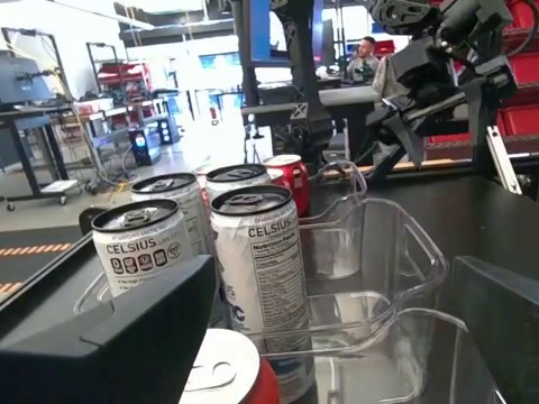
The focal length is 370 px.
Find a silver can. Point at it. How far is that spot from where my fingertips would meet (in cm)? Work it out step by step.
Where the fingertips would meet: at (343, 268), depth ≈ 11.0 cm
Silver can: at (233, 177), depth ≈ 31.7 cm
Forward = object depth - fingertip depth = 31.7 - 11.0 = 20.7 cm
Right of the fingertips ≈ -7.7 cm
Down from the fingertips ≈ -4.3 cm
Straight-line distance = √(forward² + right² + down²) = √(20.7² + (-7.7)² + (-4.3)²) = 22.5 cm
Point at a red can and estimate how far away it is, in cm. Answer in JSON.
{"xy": [288, 163], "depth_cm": 48.0}
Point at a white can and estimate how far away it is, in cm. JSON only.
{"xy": [140, 239], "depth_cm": 22.8}
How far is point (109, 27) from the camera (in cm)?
446.4
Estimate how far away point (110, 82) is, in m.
4.24
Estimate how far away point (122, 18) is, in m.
4.39
